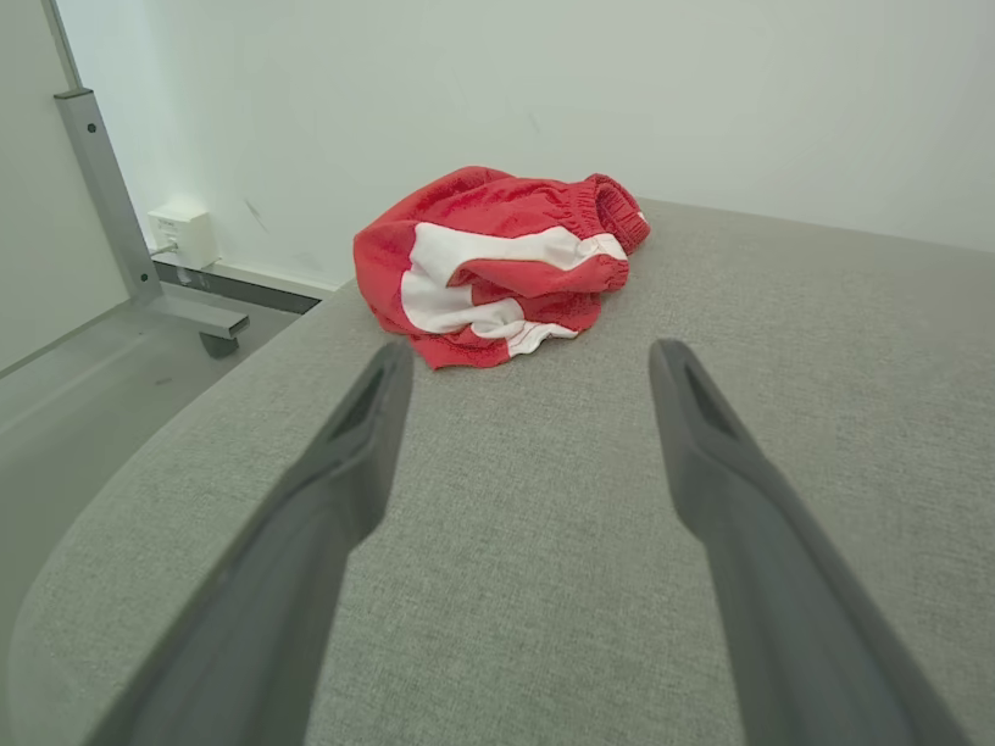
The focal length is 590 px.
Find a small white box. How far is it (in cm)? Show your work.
Location: (178, 222)
Endpoints: (175, 204), (193, 269)
Size in pixels = √((193 − 175)² + (269 − 204)²) = 67 px
Real size ≈ 10.8 cm
Depth = focal length × real size ÷ size in pixels = 590 × 10.8 ÷ 67 = 95.1 cm
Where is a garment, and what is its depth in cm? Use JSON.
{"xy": [493, 255], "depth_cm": 29.6}
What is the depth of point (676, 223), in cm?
46.9
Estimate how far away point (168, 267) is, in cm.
102.9
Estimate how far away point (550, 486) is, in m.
0.251
